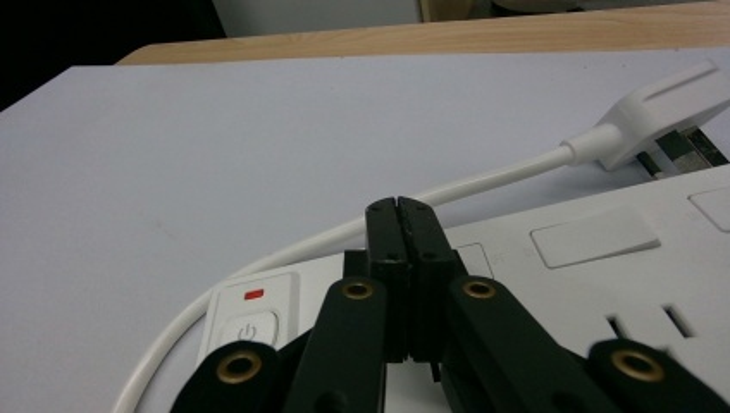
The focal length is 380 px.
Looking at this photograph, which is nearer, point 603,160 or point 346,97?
point 603,160

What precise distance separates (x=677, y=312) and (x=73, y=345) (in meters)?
0.216

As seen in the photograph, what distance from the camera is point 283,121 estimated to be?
243 millimetres

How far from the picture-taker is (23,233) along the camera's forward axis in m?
0.236

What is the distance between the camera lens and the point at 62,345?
16.3 centimetres

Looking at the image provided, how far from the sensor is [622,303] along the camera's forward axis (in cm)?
9.1

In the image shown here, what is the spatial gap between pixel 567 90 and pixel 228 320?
189 mm

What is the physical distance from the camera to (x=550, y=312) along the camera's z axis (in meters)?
0.094

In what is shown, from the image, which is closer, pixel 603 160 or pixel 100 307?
pixel 603 160

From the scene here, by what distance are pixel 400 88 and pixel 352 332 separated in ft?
0.649

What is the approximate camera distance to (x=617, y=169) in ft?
0.476

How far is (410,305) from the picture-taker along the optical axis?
0.252 ft

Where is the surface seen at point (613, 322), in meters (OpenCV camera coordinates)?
(0.061, 0.028, 0.090)

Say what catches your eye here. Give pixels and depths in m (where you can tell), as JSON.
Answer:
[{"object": "white plug", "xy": [655, 105], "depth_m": 0.121}, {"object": "strip", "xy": [594, 234], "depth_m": 0.104}, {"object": "cord", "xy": [482, 179]}]

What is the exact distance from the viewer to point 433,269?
7.3cm

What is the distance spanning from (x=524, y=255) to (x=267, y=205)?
127 millimetres

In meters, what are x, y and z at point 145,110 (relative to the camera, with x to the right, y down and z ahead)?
(-0.187, -0.081, 0.317)

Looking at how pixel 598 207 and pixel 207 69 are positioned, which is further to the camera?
pixel 207 69
